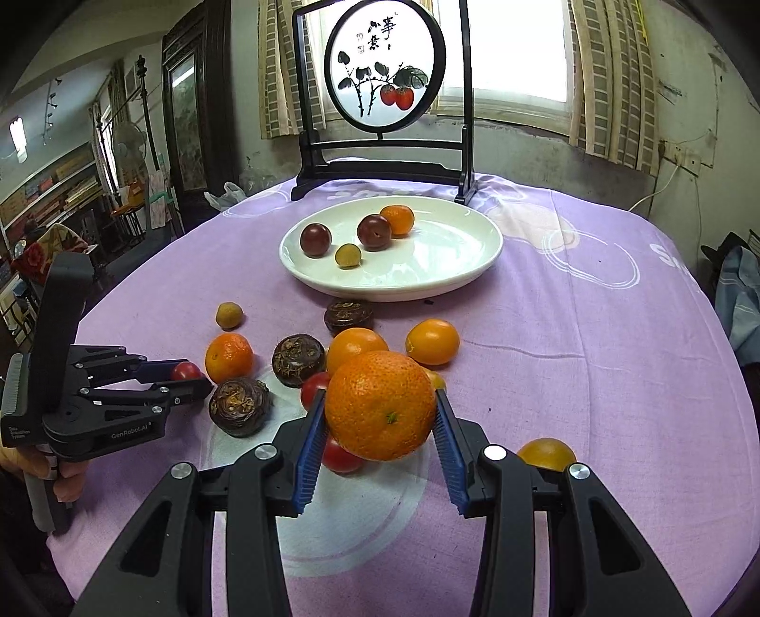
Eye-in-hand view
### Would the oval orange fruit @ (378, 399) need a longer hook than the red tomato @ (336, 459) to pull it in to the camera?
no

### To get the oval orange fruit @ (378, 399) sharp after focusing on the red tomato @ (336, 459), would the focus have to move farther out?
no

